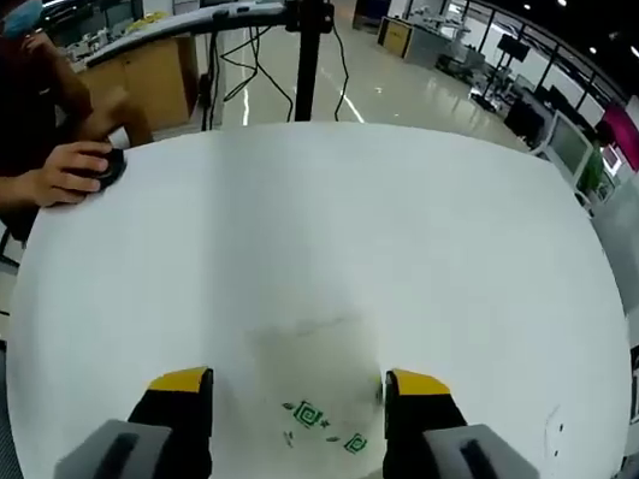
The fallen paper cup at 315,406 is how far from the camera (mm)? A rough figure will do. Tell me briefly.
141 mm, roughly.
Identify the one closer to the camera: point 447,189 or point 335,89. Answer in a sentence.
Point 447,189 is nearer the lens.
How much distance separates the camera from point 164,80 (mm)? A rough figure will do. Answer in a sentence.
It's about 1056 mm away.
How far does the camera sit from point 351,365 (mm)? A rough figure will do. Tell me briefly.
Roughly 161 mm from the viewpoint.
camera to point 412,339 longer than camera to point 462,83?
No.
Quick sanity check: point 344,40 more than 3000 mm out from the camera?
Yes.
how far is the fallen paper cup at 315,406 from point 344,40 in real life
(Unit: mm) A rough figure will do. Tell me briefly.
Just about 5147 mm.
